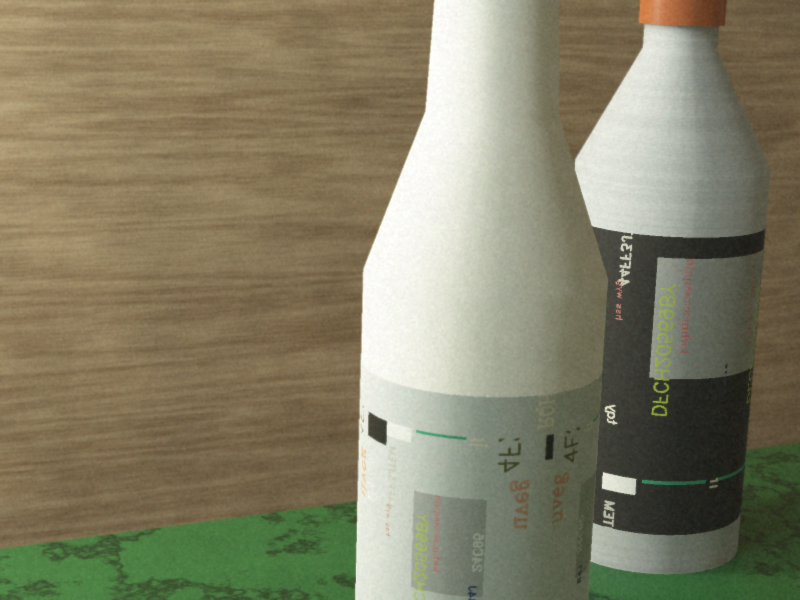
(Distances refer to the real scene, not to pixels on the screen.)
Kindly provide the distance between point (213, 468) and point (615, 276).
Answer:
Around 45.0 cm.
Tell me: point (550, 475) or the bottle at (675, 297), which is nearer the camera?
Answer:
Point (550, 475).
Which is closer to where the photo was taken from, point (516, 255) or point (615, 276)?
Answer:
Point (516, 255).
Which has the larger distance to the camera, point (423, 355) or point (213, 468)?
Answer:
Point (213, 468).
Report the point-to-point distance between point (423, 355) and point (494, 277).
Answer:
Around 2.5 cm.
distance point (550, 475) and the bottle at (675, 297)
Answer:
Around 17.4 cm.
